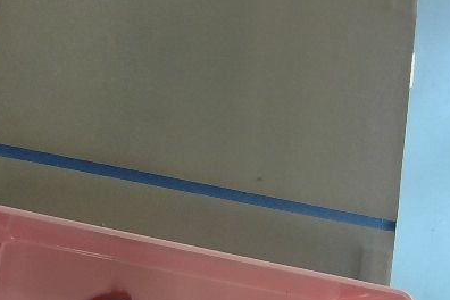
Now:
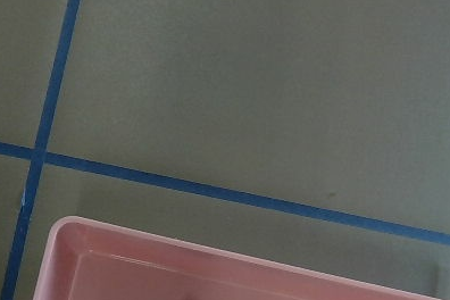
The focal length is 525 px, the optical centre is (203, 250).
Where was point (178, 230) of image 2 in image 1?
[105, 216]
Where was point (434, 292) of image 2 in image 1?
[358, 273]
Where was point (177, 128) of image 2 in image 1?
[103, 113]
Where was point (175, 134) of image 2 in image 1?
[100, 119]
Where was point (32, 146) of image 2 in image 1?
out of view
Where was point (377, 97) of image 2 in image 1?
[304, 82]
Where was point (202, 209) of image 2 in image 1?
[129, 195]
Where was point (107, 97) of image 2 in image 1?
[29, 80]
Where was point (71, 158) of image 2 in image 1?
out of view
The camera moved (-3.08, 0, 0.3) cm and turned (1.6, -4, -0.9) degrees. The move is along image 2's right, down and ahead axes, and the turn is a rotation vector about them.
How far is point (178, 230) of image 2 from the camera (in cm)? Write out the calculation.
In image 1: (105, 216)
Lens distortion: small
Corrected for the turn = (105, 216) rotated by (-1.6, 4, 0.9) degrees = (143, 230)
Disparity in x = 143 - 178 = -35 px
Pixels from centre = 143 - 203 = -60 px
Depth = (focal length × move right - pixels from centre × move ahead) / disparity = (525 × (-3.08) - (-60) × 0.3) / (-35) = (-1617 - (-18)) / (-35) = -1599 / (-35) = 45.7 cm
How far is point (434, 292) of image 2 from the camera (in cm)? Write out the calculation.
In image 1: (358, 273)
Lens distortion: small
Corrected for the turn = (358, 273) rotated by (-1.6, 4, 0.9) degrees = (399, 291)
Disparity in x = 399 - 434 = -35 px
Pixels from centre = 399 - 203 = 196 px
Depth = (focal length × move right - pixels from centre × move ahead) / disparity = (525 × (-3.08) - 196 × 0.3) / (-35) = (-1617 - 58.8) / (-35) = -1675.8 / (-35) = 47.9 cm
